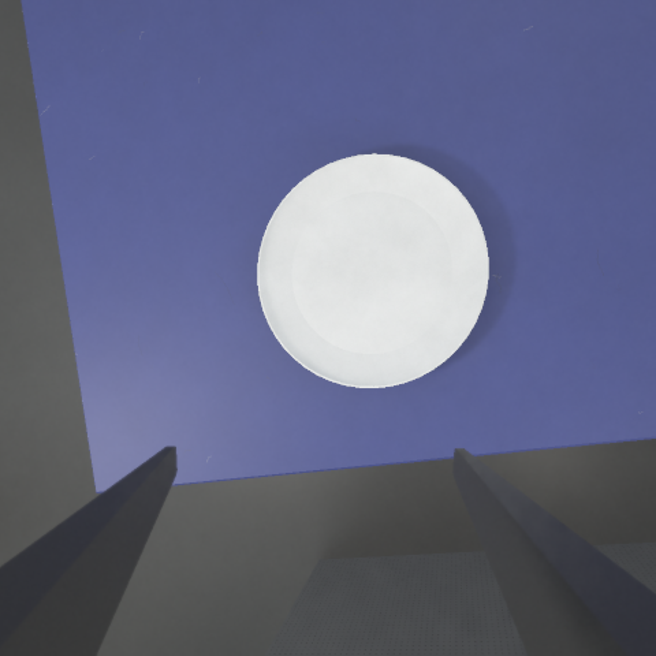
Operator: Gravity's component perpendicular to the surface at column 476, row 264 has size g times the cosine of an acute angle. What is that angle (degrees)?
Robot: 28 degrees
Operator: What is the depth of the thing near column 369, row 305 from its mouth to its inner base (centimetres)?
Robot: 1.3 cm
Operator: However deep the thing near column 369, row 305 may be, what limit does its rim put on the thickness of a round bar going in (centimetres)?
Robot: 18.0 cm
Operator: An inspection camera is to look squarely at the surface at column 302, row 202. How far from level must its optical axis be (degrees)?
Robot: 65 degrees
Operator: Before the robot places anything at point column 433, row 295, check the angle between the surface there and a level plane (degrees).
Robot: 0 degrees
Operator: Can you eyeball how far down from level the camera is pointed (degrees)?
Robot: 76 degrees
